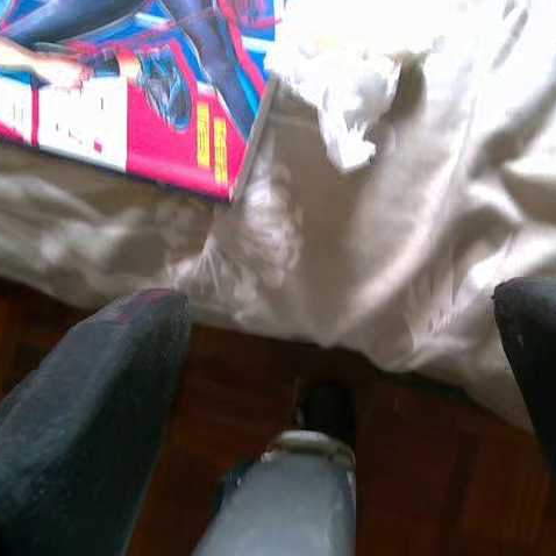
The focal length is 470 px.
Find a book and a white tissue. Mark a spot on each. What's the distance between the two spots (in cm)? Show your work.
Book: pixel (147, 87), depth ≈ 22.0 cm
White tissue: pixel (339, 52), depth ≈ 22.0 cm
Difference in the image plane ≈ 9.2 cm
Depth difference = 22.0 - 22.0 = 0.0 cm
Distance = sqrt(difference in the image plane^2 + depth difference^2) = sqrt(9.2^2 + 0.0^2) = 9.2 cm
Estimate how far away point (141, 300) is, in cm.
8.4
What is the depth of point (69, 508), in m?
0.057
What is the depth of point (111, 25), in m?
0.222
